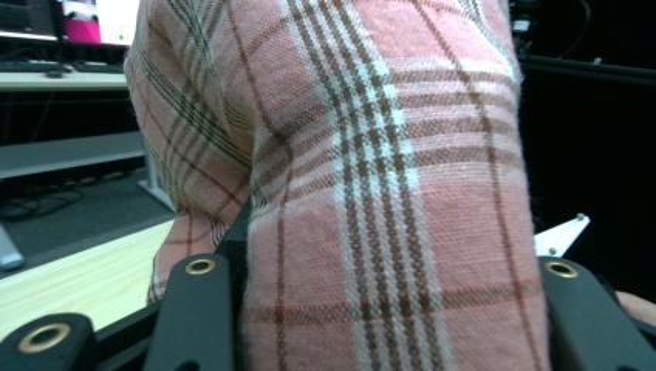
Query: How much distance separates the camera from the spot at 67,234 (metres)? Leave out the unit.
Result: 1.618
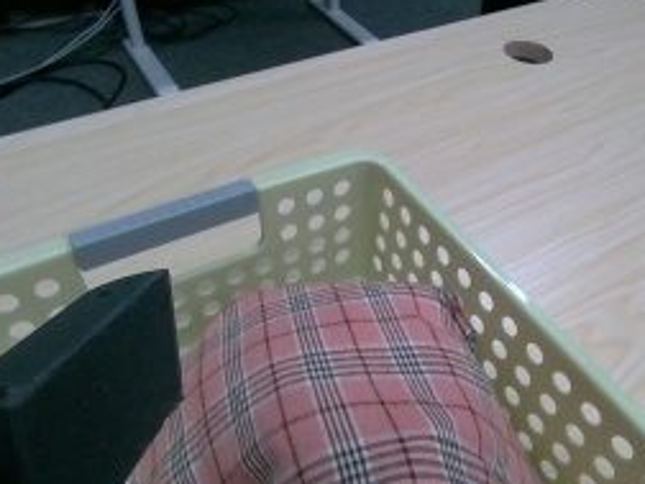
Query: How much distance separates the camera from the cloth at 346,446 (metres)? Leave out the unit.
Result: 0.166
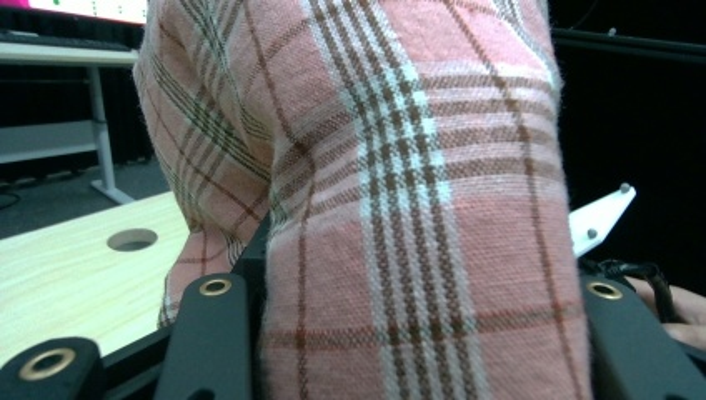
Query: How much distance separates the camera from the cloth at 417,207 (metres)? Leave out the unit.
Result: 0.051
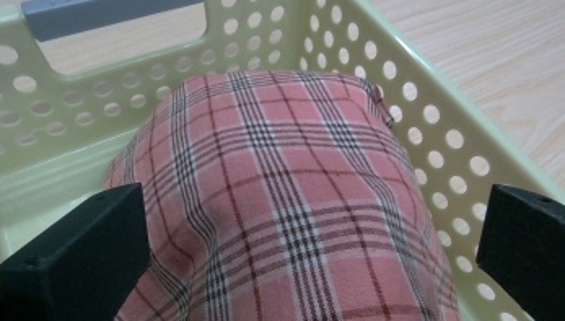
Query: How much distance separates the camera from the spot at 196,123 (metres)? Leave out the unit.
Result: 0.148
